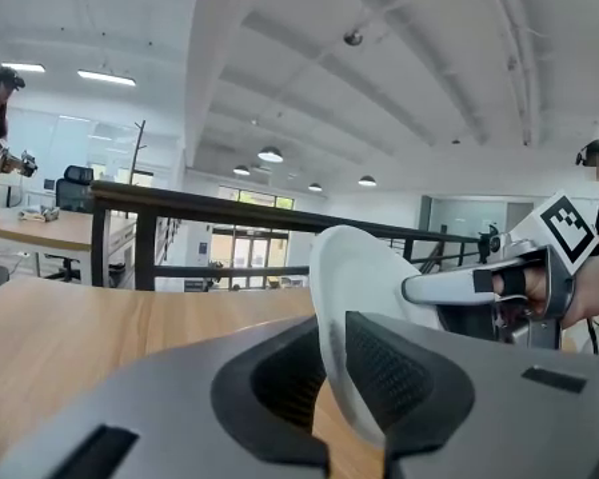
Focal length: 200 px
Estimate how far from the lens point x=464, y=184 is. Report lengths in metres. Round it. 4.63 m.
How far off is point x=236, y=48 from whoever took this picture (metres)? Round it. 2.76 m.
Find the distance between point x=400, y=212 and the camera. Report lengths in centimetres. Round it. 634 cm.
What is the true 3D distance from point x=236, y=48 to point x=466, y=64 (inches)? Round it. 158 in.
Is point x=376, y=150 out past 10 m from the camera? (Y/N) N.
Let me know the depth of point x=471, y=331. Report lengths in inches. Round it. 6 in.
